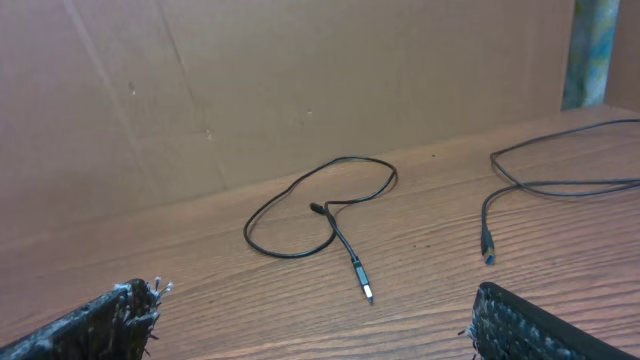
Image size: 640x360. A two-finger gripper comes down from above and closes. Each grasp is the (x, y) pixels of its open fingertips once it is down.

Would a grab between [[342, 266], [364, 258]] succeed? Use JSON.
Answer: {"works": true}

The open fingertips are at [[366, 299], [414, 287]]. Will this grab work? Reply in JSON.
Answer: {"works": false, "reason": "misses"}

